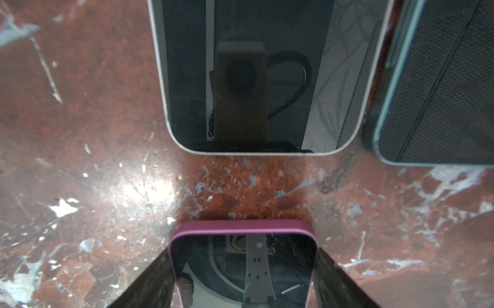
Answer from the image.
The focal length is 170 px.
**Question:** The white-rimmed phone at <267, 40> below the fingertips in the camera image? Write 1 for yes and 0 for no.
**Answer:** 0.

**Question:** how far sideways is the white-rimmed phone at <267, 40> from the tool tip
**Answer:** 0.010 m to the right, roughly.

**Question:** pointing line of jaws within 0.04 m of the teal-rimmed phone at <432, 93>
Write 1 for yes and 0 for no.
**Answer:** 0

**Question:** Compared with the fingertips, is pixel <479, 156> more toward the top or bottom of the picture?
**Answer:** Pixel <479, 156> is closer to the top edge than the fingertips.

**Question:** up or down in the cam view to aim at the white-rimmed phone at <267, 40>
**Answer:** Up, in the camera frame.

